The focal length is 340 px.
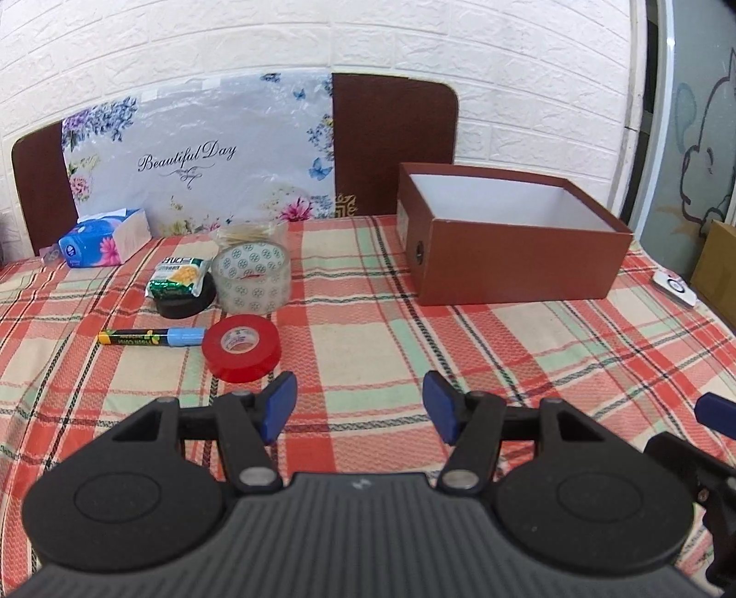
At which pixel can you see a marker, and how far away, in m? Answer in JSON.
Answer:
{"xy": [149, 338], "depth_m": 0.299}

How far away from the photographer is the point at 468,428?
0.256 feet

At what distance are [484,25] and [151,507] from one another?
69.7 centimetres

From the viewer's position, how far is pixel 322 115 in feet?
1.568

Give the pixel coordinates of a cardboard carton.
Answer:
[715,272]

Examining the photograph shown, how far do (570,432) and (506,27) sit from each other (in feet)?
2.205

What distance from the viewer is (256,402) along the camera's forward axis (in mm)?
98

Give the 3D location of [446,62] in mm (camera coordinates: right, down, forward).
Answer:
(151, -400, 471)

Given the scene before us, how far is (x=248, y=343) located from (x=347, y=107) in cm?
39.2

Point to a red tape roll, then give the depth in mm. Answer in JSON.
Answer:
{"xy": [241, 347], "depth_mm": 290}

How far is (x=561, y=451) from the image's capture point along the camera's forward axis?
0.202 ft

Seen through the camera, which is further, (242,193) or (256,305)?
(242,193)

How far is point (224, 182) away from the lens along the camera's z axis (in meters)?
0.505

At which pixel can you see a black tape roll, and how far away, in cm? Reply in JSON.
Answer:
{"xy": [186, 306], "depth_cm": 34.0}

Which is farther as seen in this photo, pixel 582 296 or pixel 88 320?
pixel 582 296

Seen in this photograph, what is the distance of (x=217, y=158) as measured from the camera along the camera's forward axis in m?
0.480

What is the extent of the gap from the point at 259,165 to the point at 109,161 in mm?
271

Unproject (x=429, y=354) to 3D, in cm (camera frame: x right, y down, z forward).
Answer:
(6.8, 5.3, 31.4)

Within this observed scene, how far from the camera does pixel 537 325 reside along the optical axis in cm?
34.9

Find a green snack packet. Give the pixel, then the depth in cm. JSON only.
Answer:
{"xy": [179, 276], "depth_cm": 33.5}

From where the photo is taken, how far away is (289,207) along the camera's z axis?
0.550 m

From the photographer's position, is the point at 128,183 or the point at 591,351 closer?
the point at 591,351

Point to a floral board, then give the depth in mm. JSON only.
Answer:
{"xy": [198, 152], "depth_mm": 468}
